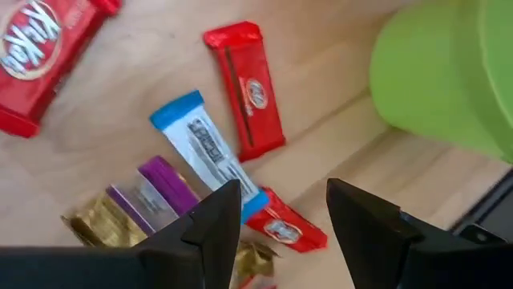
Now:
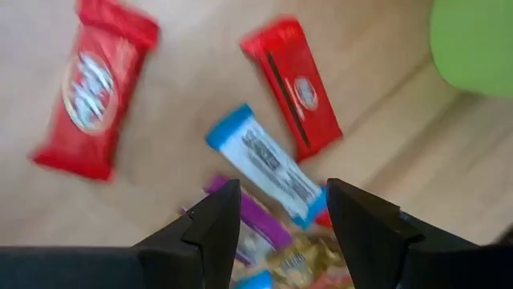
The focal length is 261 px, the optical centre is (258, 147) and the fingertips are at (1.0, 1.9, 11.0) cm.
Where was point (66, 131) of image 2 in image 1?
out of view
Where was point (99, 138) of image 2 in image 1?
[30, 89]
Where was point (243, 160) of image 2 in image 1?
[186, 146]
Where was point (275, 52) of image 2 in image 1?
[234, 50]
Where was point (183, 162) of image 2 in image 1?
[121, 137]
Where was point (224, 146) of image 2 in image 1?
[168, 128]
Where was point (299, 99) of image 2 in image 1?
[250, 100]
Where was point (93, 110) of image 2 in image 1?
[29, 58]
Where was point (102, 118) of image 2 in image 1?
[39, 68]
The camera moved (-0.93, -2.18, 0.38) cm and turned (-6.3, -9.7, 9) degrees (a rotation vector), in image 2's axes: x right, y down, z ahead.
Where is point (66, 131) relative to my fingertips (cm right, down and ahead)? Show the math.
In image 1: out of view, so can't triangulate
Estimated depth ~ 13.5 cm
Right of the camera ~ -10.1 cm
Down from the camera ~ -0.8 cm
From the fingertips = (right, down, depth) - fingertips = (-10.1, -0.8, 13.5) - (1.0, 1.9, 11.0) = (-11.1, -2.7, 2.5) cm
Is that point where the fingertips would close? no
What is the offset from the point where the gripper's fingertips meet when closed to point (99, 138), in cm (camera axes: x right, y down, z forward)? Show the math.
In image 1: (30, 89)
Lens distortion: small
Corrected for the turn = (30, 89) rotated by (6.3, 9.7, -9) degrees = (87, 97)
Disparity in y = 97 - 138 = -41 px
Pixels from centre = 97 - 147 = -50 px
Depth = (focal length * move down - pixels from centre * move ahead) / disparity = (261 * (-2.18) - (-50) * 0.38) / (-41) = (-568.98 - (-19)) / (-41) = -549.98 / (-41) = 13.4 cm
Right of the camera ~ -8.3 cm
Down from the camera ~ -0.4 cm
From the fingertips = (right, down, depth) - fingertips = (-8.3, -0.4, 13.4) - (1.0, 1.9, 11.0) = (-9.3, -2.3, 2.4) cm
Is that point where the fingertips would close? no
